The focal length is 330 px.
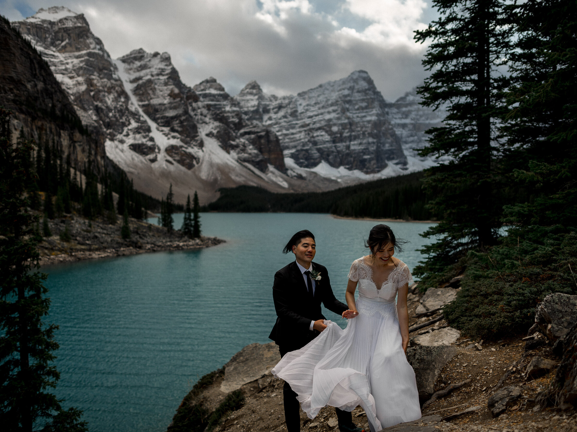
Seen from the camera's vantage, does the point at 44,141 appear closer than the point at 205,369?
No

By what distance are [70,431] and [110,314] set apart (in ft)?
42.7

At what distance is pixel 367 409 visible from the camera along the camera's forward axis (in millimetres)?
3570

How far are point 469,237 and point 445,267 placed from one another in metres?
1.61

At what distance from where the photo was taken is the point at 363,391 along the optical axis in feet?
11.9

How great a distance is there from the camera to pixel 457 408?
3.92 m

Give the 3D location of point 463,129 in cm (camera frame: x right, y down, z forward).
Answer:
(605, -300, 1160)

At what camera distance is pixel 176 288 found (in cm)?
2698

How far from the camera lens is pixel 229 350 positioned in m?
14.8

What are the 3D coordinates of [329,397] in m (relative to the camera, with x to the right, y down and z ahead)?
(0.45, 2.00, 3.62)

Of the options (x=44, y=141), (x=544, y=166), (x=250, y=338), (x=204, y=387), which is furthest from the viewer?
(x=44, y=141)

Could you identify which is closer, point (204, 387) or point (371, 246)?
point (371, 246)

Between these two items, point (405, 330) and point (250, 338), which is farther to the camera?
point (250, 338)

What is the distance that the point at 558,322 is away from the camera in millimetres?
4122

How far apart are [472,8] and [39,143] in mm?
80585

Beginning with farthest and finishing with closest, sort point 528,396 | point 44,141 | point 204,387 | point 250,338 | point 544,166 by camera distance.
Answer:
point 44,141
point 250,338
point 204,387
point 544,166
point 528,396

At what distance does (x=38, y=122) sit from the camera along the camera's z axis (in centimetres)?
7742

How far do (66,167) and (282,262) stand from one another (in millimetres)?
56850

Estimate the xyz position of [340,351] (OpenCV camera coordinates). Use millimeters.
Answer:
(609, 1608, 3908)

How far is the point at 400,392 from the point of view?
369 cm

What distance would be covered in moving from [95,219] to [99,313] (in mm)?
38085

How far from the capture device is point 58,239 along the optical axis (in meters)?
41.3

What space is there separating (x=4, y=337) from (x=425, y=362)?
34.0ft
